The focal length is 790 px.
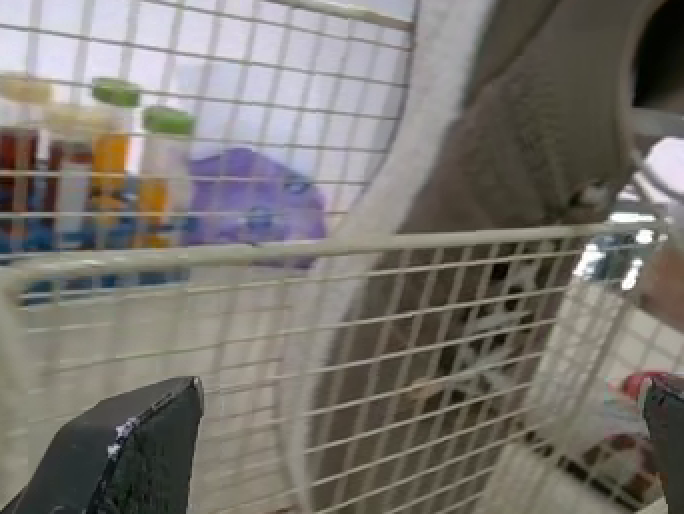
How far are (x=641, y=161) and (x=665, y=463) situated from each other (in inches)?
5.90

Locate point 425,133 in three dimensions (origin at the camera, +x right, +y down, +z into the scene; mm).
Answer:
(26, -38, 248)

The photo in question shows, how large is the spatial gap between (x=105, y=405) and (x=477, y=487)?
0.24m

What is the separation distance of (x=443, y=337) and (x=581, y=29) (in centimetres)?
9.5

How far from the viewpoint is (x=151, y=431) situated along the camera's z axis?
80mm

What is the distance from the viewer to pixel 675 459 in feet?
0.30

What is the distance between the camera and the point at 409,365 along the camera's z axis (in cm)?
24.5

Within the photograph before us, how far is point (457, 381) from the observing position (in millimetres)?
255

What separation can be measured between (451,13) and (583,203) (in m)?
0.07

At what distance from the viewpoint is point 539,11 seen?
224mm

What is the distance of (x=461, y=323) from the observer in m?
0.25

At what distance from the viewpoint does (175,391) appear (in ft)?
0.30

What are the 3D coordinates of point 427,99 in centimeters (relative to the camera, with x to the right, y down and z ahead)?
(2.6, -4.9, 25.0)

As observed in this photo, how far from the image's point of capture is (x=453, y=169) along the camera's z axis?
237 millimetres

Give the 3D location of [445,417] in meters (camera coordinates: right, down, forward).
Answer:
(0.035, 0.054, 0.260)

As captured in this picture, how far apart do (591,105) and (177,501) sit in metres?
0.17

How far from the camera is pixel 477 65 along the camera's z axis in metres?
0.24
